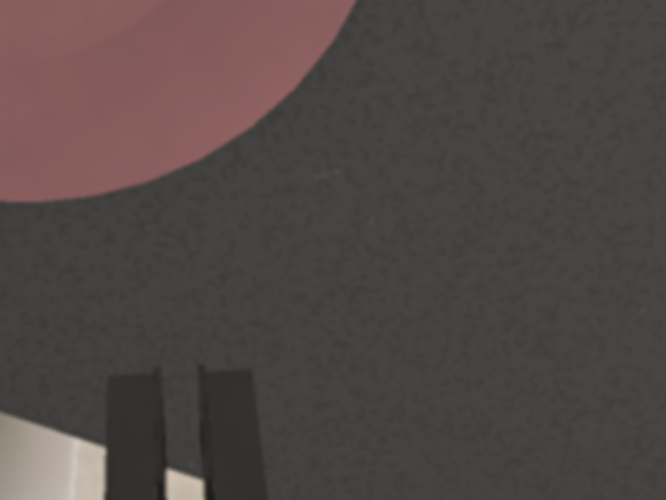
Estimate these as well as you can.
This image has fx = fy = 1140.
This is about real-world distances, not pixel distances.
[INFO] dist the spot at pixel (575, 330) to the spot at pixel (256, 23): 21.4 centimetres
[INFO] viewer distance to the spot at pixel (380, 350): 51.9 centimetres
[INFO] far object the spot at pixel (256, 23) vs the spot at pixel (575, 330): the spot at pixel (575, 330)
